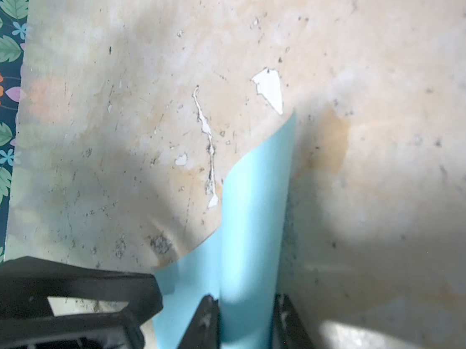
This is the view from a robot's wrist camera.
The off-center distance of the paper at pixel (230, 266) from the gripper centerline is 0.2 centimeters to the left.
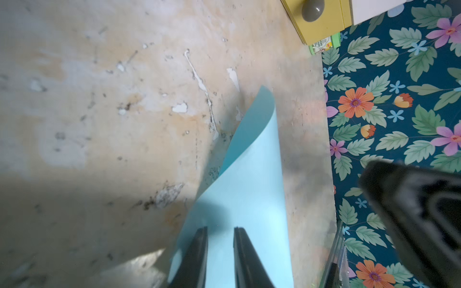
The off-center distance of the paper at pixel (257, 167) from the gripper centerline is 2.5 centimeters to the right.
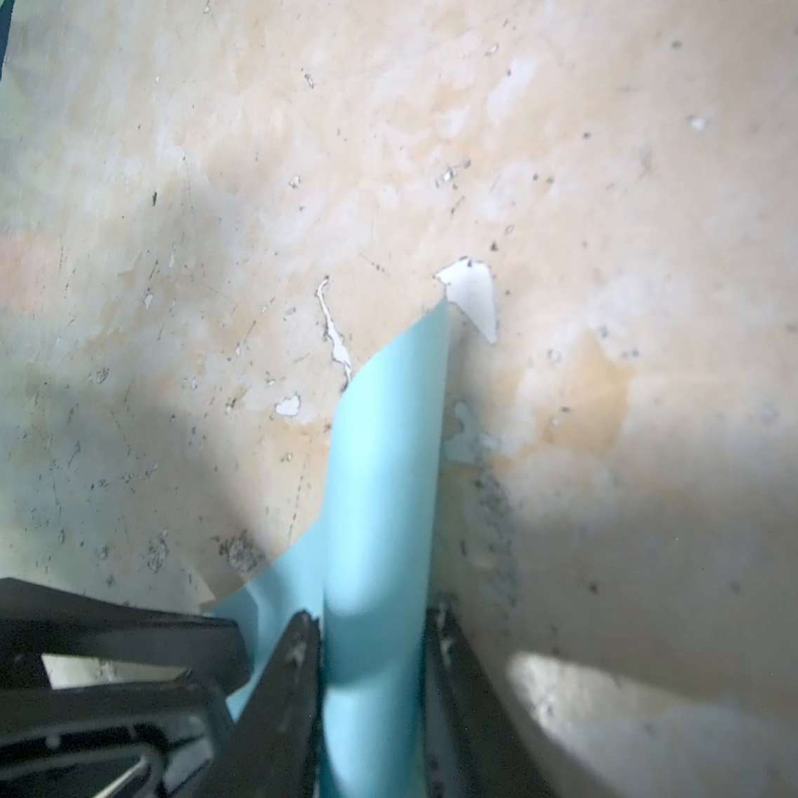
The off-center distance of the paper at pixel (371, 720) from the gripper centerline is 0.2 centimeters to the right.
